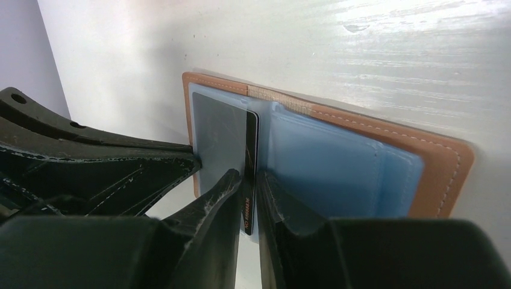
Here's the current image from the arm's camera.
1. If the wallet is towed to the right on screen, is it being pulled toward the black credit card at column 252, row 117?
no
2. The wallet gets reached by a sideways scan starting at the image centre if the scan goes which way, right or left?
right
